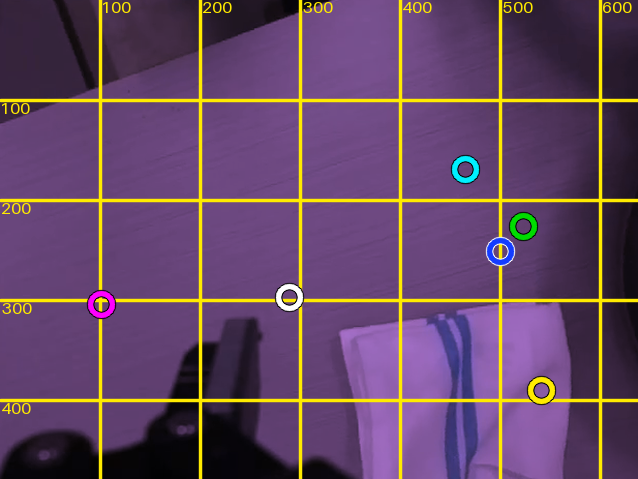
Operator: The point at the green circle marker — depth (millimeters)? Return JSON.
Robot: {"value_mm": 559}
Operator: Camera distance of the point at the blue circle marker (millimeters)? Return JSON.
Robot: {"value_mm": 564}
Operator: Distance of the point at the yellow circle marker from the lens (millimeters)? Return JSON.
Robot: {"value_mm": 575}
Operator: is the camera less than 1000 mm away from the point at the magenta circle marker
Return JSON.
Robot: {"value": true}
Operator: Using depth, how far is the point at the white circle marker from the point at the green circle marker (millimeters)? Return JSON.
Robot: {"value_mm": 185}
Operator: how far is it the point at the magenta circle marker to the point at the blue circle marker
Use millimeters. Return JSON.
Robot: {"value_mm": 319}
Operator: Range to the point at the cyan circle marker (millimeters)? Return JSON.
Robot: {"value_mm": 557}
